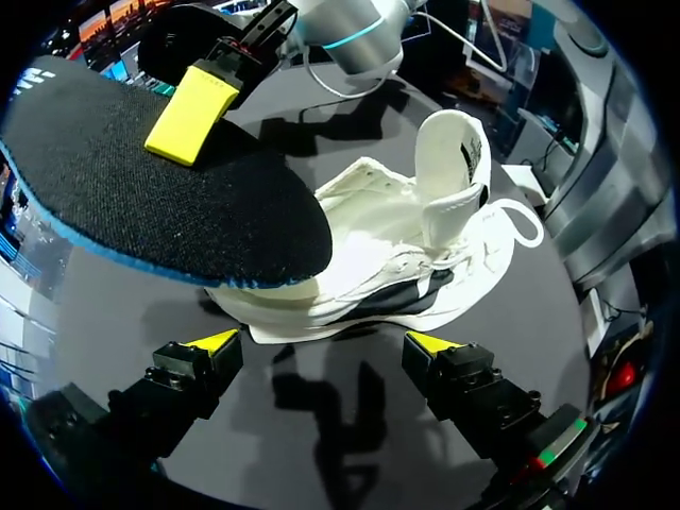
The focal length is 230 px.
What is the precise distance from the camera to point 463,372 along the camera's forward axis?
6.2 centimetres

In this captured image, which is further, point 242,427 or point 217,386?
point 242,427

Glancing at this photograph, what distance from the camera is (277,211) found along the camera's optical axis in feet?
0.299

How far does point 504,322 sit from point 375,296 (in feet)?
0.608

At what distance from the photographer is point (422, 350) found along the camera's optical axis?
0.091m

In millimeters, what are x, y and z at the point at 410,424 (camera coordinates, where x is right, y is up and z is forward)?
(72, -154, 149)

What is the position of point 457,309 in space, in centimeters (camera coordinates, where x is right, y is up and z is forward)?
(11.4, -5.1, 17.6)

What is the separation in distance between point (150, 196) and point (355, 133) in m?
0.373

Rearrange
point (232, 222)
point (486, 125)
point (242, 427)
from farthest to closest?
point (486, 125) → point (242, 427) → point (232, 222)

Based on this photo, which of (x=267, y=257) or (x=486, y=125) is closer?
(x=267, y=257)

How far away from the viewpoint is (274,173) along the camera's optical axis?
10.3cm

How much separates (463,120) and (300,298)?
0.412ft

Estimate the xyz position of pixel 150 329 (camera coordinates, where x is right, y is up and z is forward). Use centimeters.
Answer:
(-21.7, -9.2, 19.3)

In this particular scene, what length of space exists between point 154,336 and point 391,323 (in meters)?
0.266

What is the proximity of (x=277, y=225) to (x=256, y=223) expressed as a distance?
1.1 cm

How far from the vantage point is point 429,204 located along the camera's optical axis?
0.085 meters

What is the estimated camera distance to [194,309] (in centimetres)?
20.8

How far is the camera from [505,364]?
165 millimetres

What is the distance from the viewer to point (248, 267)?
0.067 m

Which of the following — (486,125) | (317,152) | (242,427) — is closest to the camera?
(242,427)

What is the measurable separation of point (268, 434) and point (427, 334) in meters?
0.177

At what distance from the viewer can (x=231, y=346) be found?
0.096 metres

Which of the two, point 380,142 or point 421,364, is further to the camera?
point 380,142
